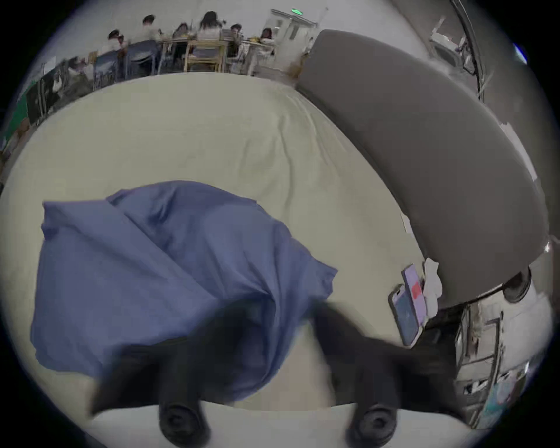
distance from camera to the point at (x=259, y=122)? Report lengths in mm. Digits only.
385
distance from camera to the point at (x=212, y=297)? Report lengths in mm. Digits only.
122
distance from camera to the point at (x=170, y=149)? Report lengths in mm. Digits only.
250
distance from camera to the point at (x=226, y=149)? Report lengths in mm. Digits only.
297
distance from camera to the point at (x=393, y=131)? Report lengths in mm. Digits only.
455
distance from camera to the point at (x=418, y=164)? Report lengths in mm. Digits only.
403
